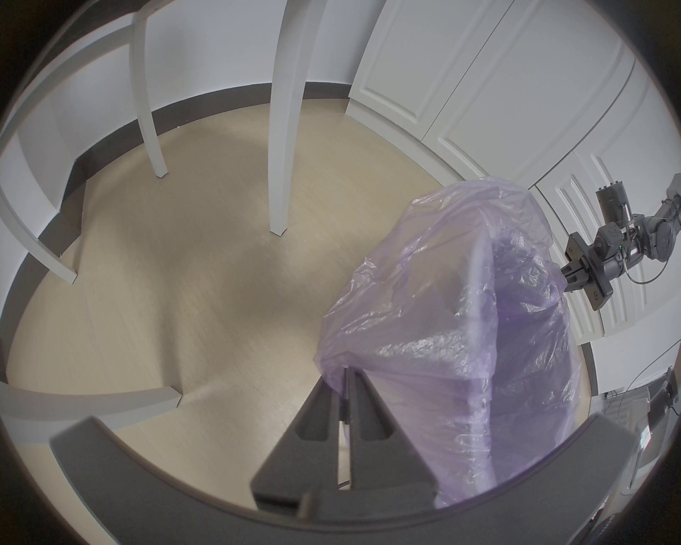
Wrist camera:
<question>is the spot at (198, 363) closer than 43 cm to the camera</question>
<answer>yes</answer>
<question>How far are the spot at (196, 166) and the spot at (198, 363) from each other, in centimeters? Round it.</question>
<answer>45 cm</answer>
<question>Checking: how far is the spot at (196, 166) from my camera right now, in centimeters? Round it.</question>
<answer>34 cm</answer>
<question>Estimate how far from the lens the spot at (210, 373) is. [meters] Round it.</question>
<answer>0.21 m</answer>
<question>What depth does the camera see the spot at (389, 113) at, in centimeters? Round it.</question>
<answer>57 cm</answer>
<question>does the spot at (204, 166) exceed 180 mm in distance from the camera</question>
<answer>yes</answer>
